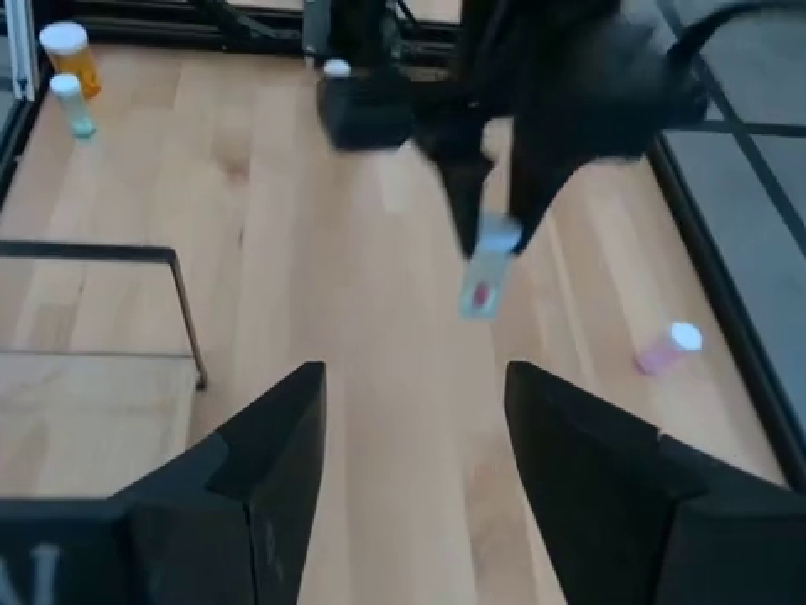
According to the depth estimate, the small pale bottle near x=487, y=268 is three hundred fifteen millimetres from the camera.
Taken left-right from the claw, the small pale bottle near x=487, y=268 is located sixty-four millimetres to the right.
